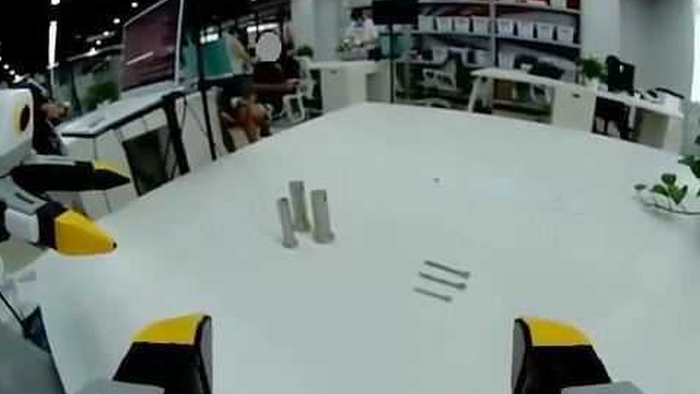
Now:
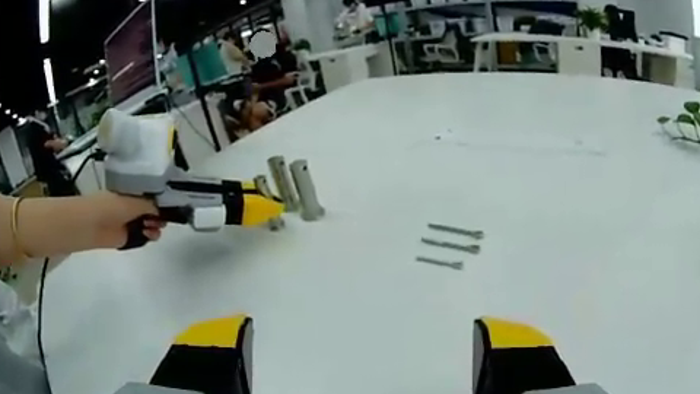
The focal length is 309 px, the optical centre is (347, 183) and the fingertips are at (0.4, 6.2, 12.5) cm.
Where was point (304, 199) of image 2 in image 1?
[318, 223]
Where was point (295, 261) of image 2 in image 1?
[304, 279]
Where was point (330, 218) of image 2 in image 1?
[338, 242]
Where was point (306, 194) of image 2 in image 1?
[321, 220]
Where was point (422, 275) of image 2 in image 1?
[416, 305]
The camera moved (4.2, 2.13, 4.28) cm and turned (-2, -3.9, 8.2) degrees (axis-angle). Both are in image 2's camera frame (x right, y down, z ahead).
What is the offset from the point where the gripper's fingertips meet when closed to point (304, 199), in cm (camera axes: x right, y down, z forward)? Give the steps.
In image 1: (318, 223)
Lens distortion: small
Corrected for the turn = (318, 223) rotated by (2, 3.9, -8.2) degrees = (344, 214)
Disparity in x = 344 - 304 = 40 px
Pixels from centre = 344 - 347 = -3 px
Depth = (focal length * move right - pixels from centre * move ahead) / disparity = (309 * 4.2 - (-3) * 4.28) / 40 = (1297.8 - (-12.84)) / 40 = 1310.64 / 40 = 32.8 cm
Right of the camera = (x - centre x) * depth / focal length = (304 - 347) * 32.8 / 309 = -4.6 cm
Down from the camera = (y - centre y) * depth / focal length = (199 - 183) * 32.8 / 309 = 1.7 cm
Offset = (right, down, depth) - fingertips = (-4.6, 1.7, 32.8) - (0.4, 6.2, 12.5) = (-5.0, -4.5, 20.3) cm
If I closed now, would that point be between the fingertips? no
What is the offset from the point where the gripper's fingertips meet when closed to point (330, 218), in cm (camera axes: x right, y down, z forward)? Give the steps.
In image 1: (338, 242)
Lens distortion: small
Corrected for the turn = (338, 242) rotated by (2, 3.9, -8.2) degrees = (367, 230)
Disparity in x = 367 - 330 = 37 px
Pixels from centre = 367 - 347 = 20 px
Depth = (focal length * move right - pixels from centre * move ahead) / disparity = (309 * 4.2 - 20 * 4.28) / 37 = (1297.8 - 85.6) / 37 = 1212.2 / 37 = 32.8 cm
Right of the camera = (x - centre x) * depth / focal length = (330 - 347) * 32.8 / 309 = -1.8 cm
Down from the camera = (y - centre y) * depth / focal length = (218 - 183) * 32.8 / 309 = 3.7 cm
Offset = (right, down, depth) - fingertips = (-1.8, 3.7, 32.8) - (0.4, 6.2, 12.5) = (-2.2, -2.5, 20.3) cm
If I closed now, would that point be between the fingertips? no
